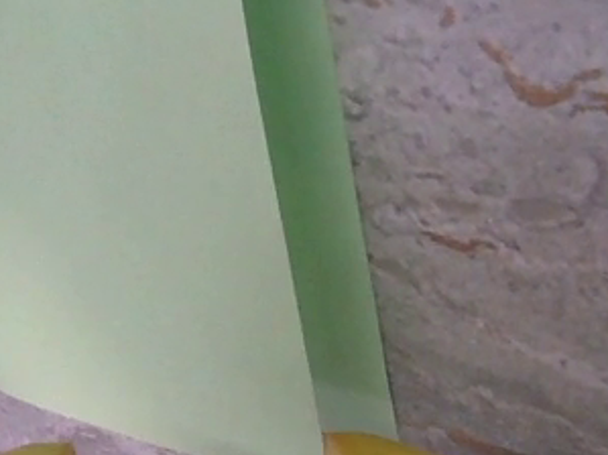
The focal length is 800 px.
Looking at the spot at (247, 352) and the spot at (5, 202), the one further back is the spot at (5, 202).
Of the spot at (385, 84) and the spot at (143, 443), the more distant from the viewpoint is the spot at (143, 443).
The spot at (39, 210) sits 14 cm from the camera.
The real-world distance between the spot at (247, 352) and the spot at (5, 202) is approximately 6 cm.
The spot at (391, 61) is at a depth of 9 cm.
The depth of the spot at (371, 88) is 9 cm.
